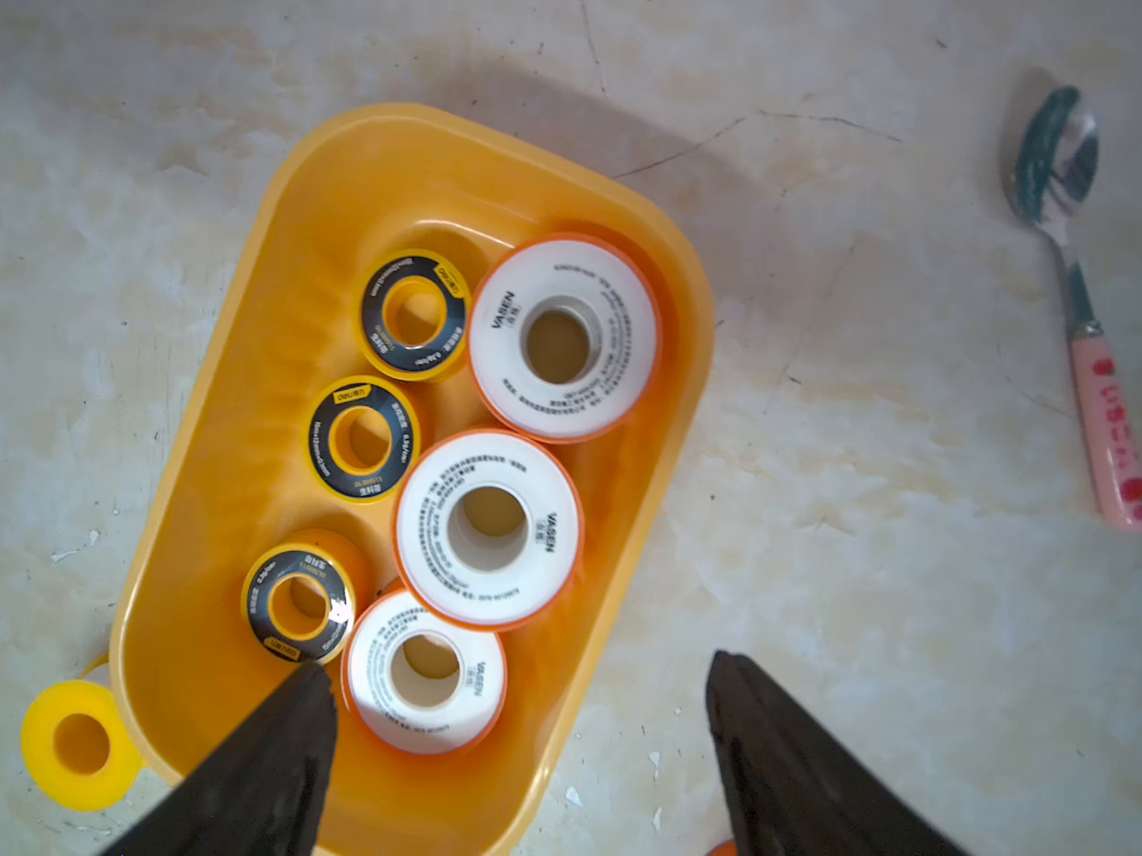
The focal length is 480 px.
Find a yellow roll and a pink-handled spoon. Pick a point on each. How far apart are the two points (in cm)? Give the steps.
Yellow roll: at (84, 762), depth: about 22.2 cm
Pink-handled spoon: at (1060, 153), depth: about 21.7 cm
Difference across the image: about 51.8 cm
Depth difference = 22.2 - 21.7 = 0.5 cm
Total distance = sqrt(difference across the image^2 + depth difference^2) = sqrt(51.8^2 + 0.5^2) = 51.8 cm
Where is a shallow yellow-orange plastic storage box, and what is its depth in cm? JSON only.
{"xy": [403, 176], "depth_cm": 19.7}
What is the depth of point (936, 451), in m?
0.224
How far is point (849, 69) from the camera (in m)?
0.223
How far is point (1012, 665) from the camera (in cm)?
22.4
